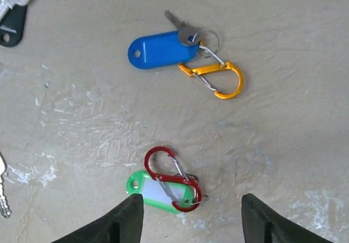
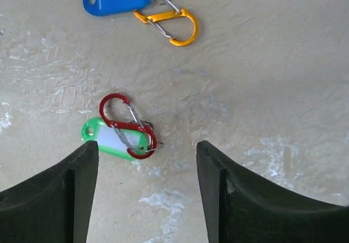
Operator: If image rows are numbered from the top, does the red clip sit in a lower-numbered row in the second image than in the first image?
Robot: yes
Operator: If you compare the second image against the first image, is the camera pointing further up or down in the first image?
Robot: up
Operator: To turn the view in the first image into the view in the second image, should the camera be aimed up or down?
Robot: down
